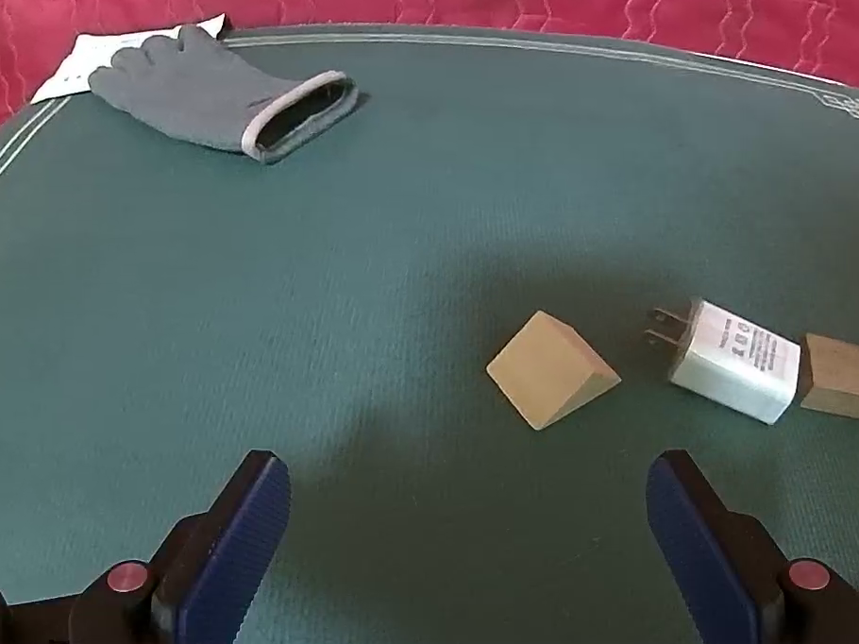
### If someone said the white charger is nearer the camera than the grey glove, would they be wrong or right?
right

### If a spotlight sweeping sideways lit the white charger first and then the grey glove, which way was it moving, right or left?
left

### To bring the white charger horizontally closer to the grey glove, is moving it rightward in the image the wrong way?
yes

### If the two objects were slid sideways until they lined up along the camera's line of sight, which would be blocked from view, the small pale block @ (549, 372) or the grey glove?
the grey glove

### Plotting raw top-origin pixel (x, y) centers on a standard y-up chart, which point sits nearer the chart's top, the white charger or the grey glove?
the white charger

